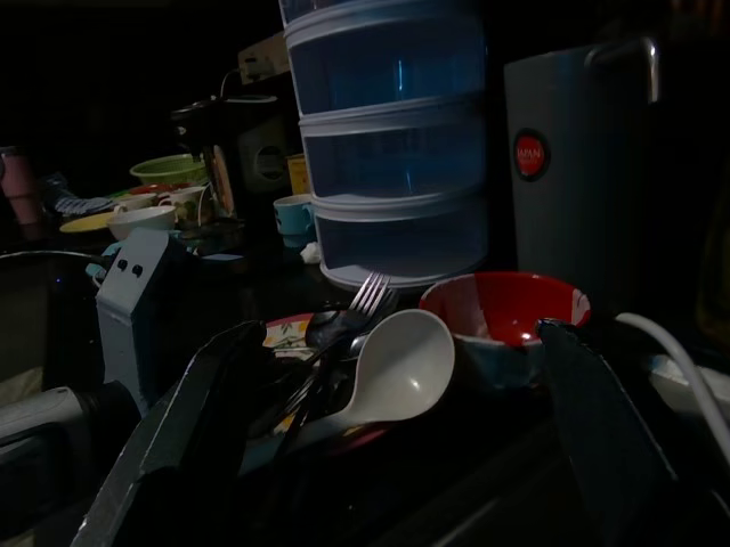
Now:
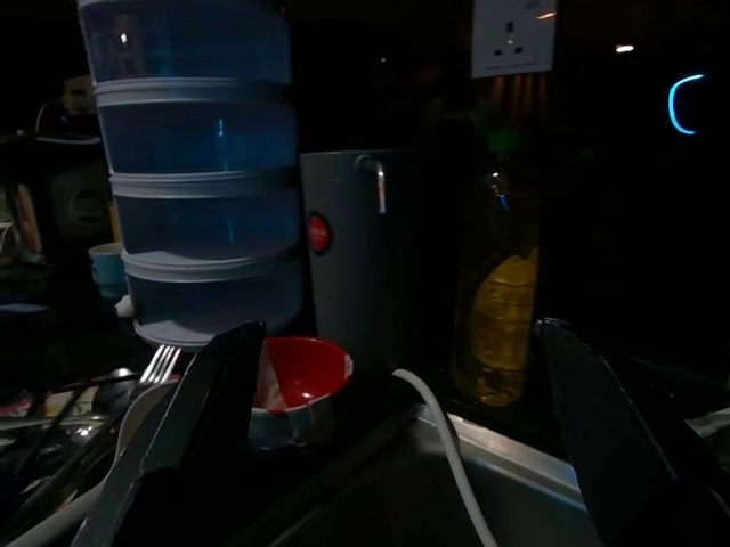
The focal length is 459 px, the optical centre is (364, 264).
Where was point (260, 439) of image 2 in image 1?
[493, 375]
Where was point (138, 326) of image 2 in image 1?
[326, 269]
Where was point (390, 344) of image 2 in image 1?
[614, 284]
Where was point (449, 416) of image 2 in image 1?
[701, 370]
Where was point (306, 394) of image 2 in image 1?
[525, 335]
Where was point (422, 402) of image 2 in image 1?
[662, 353]
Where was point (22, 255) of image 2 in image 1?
[218, 212]
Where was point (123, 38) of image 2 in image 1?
out of view
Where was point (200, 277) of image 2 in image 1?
[390, 215]
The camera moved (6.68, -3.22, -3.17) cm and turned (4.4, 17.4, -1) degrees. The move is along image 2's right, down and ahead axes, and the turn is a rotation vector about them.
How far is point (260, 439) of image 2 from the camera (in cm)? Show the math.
Match in image 1: (493, 375)
Lens distortion: small
Corrected for the turn = (493, 375) rotated by (-4.4, -17.4, 1) degrees = (349, 409)
Parallax in x = 349 − 260 = 89 px
Pixels from centre = 349 − 364 = -15 px
Depth = (focal length × move right − pixels from centre × move ahead) / parallax = (459 × 6.68 − (-15) × (-3.17)) / 89 = (3066.12 − 47.55) / 89 = 3018.57 / 89 = 33.9 cm
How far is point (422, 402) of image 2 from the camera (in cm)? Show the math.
Match in image 1: (662, 353)
Lens distortion: small
Corrected for the turn = (662, 353) rotated by (-4.4, -17.4, 1) degrees = (494, 380)
Parallax in x = 494 − 422 = 72 px
Pixels from centre = 494 − 364 = 130 px
Depth = (focal length × move right − pixels from centre × move ahead) / parallax = (459 × 6.68 − 130 × (-3.17)) / 72 = (3066.12 − (-412.1)) / 72 = 3478.22 / 72 = 48.3 cm
